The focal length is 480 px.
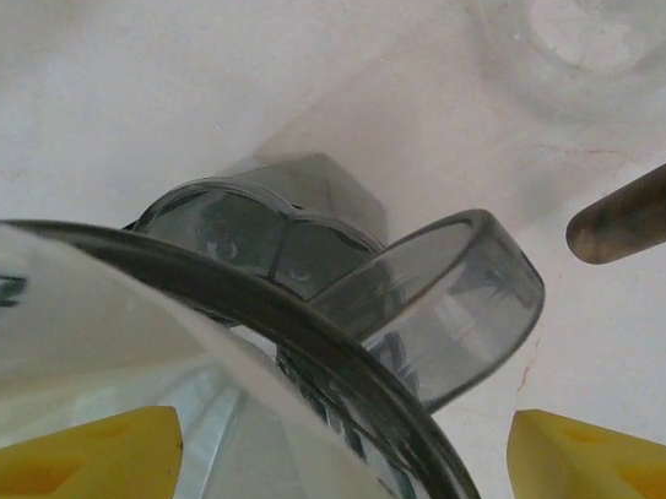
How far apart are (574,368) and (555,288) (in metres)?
0.04

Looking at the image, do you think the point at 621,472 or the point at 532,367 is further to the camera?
the point at 532,367

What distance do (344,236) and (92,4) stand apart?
171 millimetres

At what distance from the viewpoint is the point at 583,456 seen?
6.9 cm

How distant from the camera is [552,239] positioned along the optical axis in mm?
214

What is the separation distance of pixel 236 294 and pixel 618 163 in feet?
0.62

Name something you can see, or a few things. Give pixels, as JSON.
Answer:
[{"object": "filter", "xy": [96, 320]}]

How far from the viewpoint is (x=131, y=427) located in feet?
0.26

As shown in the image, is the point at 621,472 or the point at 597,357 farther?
the point at 597,357

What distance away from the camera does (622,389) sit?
8.95 inches

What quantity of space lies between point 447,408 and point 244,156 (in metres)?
0.16

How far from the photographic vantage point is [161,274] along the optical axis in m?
0.08

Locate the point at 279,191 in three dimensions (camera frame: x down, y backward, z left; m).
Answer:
(-0.026, -0.220, 0.024)

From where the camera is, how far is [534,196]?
0.690ft

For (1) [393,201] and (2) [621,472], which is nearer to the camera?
(2) [621,472]

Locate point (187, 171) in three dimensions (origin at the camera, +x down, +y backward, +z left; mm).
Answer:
(-36, -222, 67)

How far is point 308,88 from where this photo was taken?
0.21 metres

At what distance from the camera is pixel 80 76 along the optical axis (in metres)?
0.22
